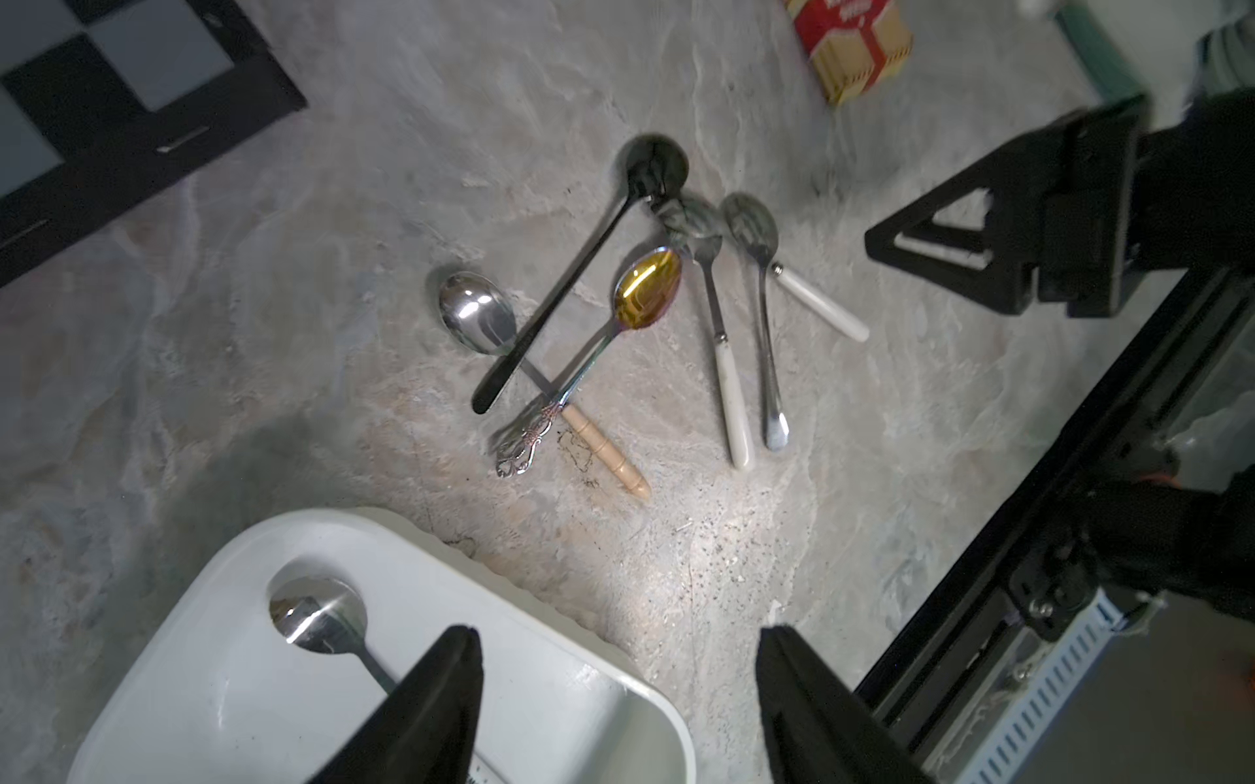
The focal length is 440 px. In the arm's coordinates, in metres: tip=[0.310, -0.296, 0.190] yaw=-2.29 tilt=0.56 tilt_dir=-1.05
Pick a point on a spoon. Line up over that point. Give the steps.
Spoon: pixel (655, 164)
Going straight down, the gripper lands at: (561, 502)
Error right in the image ≈ 0.063 m
Error up in the image ≈ 0.209 m
Image right, in the arm's axes = (cos(yaw), sin(yaw)) = (cos(-2.29), sin(-2.29)) = (-0.659, -0.752)
Image up, in the arm's axes = (-sin(yaw), cos(yaw)) = (0.752, -0.659)
Move = error right × image right + error up × image up = 0.063 × (-0.659, -0.752) + 0.209 × (0.752, -0.659) = (0.116, -0.185) m
Goal = tip + move = (0.310, -0.296) + (0.116, -0.185) = (0.426, -0.481) m
Length of the move = √(0.116² + (-0.185)²) = 0.218 m
Lined up before moving (within 0.02 m)? 0.218 ≥ 0.02, so no
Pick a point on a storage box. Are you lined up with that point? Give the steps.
Storage box: pixel (856, 36)
Going straight down, the gripper lands at: (561, 502)
Error right in the image ≈ 0.203 m
Error up in the image ≈ 0.300 m
Image right, in the arm's axes = (cos(yaw), sin(yaw)) = (cos(-2.29), sin(-2.29)) = (-0.659, -0.752)
Image up, in the arm's axes = (-sin(yaw), cos(yaw)) = (0.752, -0.659)
Move = error right × image right + error up × image up = 0.203 × (-0.659, -0.752) + 0.300 × (0.752, -0.659) = (0.092, -0.350) m
Goal = tip + move = (0.310, -0.296) + (0.092, -0.350) = (0.402, -0.646) m
Length of the move = √(0.092² + (-0.350)²) = 0.362 m
Lined up (within 0.02 m)? 0.362 ≥ 0.02, so no
